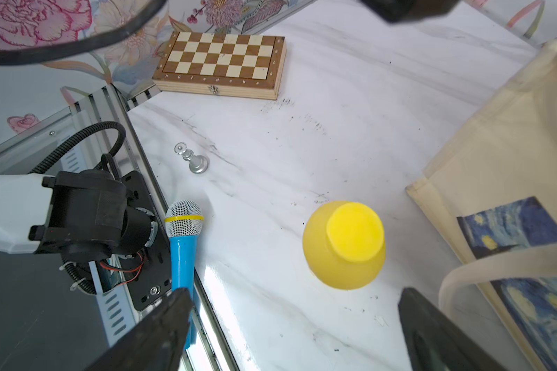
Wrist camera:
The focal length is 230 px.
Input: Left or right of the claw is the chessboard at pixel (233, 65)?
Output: left
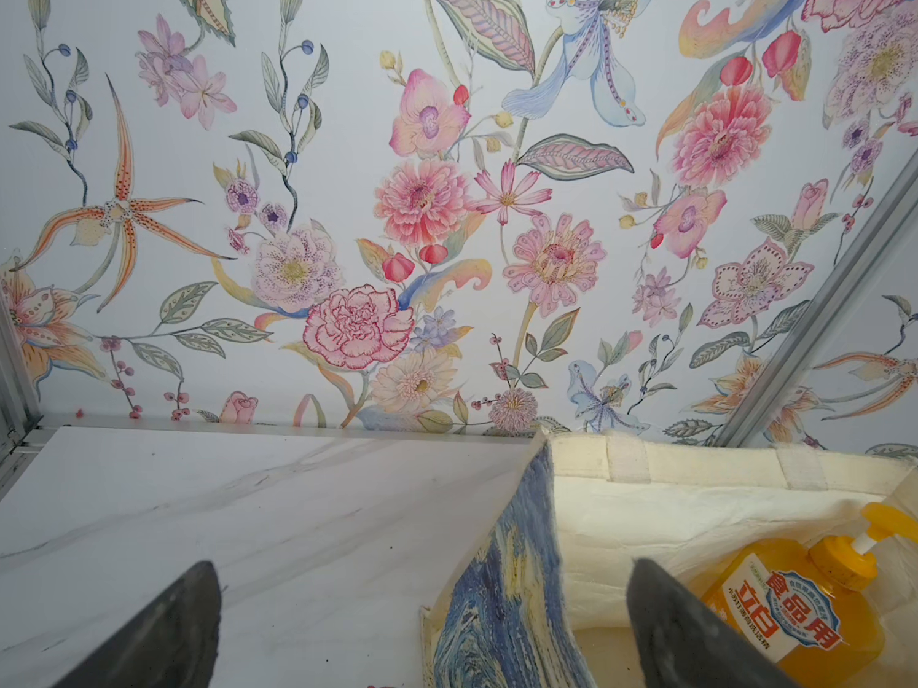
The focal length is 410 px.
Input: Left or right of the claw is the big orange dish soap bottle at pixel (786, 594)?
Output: right
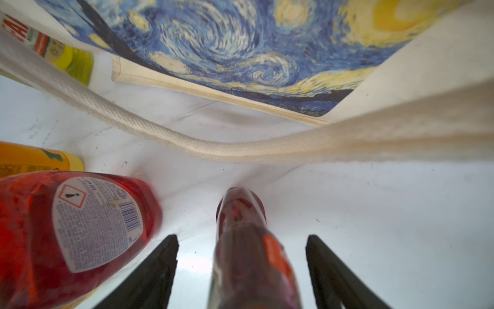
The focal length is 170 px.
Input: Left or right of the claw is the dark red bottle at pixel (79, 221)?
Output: left
